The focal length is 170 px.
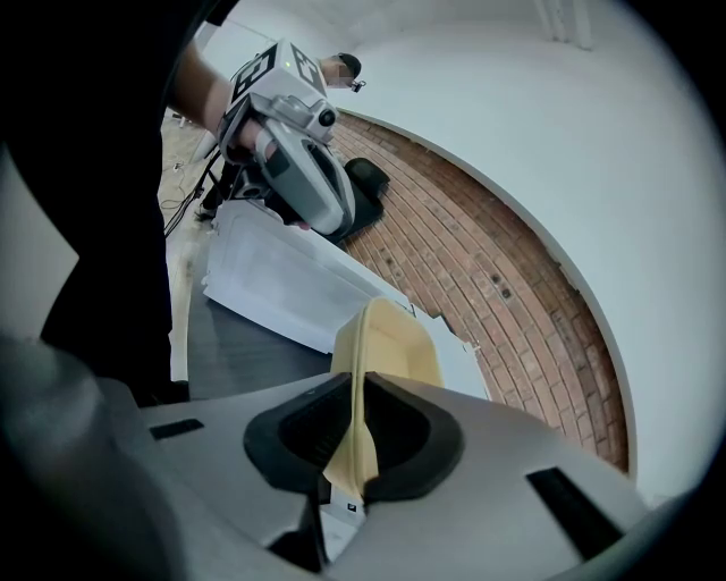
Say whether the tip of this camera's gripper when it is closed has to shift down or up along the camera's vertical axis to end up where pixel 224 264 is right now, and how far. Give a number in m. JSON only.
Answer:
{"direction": "up", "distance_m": 0.089}

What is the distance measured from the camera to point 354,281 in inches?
10.33

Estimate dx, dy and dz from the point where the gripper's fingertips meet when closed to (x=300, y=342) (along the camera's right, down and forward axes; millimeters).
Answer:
(-141, 76, 267)

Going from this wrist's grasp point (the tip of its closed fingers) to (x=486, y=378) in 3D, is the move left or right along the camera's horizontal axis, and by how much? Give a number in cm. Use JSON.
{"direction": "right", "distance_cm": 49.2}

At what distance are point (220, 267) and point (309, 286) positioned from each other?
0.161 m

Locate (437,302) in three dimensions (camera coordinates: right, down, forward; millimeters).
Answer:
(331, 71, 730)

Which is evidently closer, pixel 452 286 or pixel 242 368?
pixel 242 368

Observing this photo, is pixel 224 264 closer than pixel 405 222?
Yes

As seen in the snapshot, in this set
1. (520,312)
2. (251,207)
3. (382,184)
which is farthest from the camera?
(382,184)

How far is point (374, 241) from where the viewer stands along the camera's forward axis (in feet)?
3.312

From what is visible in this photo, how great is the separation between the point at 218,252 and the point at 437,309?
772mm

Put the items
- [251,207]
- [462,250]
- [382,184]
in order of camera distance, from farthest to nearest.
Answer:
[382,184]
[462,250]
[251,207]

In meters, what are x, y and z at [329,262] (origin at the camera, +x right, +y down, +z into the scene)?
(-0.049, -0.034, 0.240)

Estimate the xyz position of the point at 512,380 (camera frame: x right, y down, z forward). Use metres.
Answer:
(0.562, 0.356, 0.474)

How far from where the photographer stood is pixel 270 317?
323mm

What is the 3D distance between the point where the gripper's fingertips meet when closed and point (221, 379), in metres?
0.289

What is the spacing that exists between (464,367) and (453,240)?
1.892 ft

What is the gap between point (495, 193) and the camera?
1.765 ft

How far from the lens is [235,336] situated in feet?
0.931

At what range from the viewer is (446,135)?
1.980 feet

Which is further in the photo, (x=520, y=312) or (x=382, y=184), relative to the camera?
(x=382, y=184)

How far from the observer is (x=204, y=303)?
27.2cm

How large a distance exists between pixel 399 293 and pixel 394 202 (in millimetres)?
820

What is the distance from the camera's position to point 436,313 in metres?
0.726

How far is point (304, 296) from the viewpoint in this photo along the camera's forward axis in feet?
0.957

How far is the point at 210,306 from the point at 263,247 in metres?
0.199

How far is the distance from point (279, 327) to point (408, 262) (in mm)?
682
